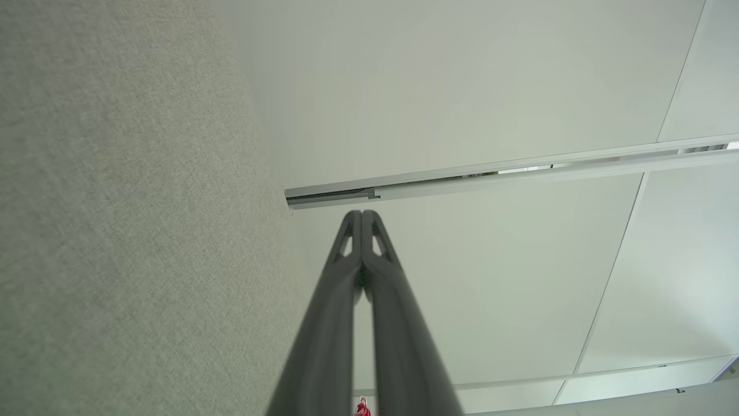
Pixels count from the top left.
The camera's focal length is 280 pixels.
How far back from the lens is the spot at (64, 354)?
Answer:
11.9 centimeters
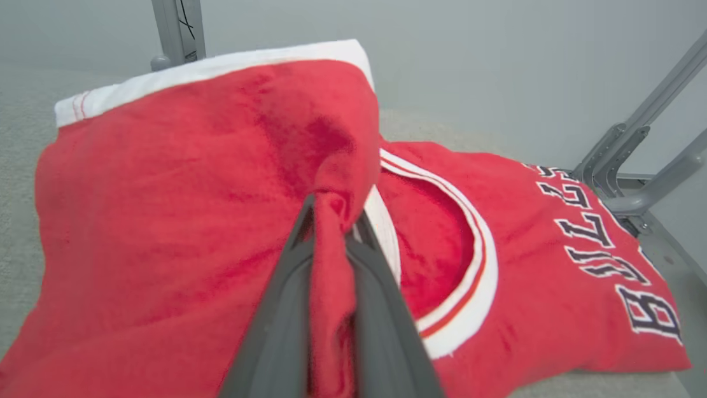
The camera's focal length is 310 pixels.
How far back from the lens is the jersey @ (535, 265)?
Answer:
18.4 centimeters
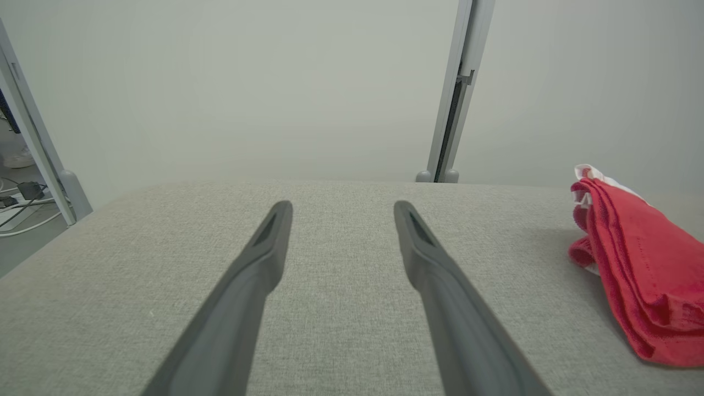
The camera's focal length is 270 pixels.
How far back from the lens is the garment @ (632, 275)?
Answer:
19.8 centimeters
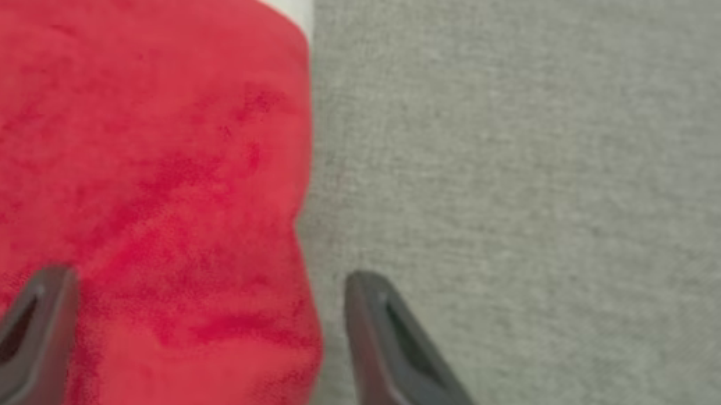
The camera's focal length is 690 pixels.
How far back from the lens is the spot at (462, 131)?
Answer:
15.8 centimeters
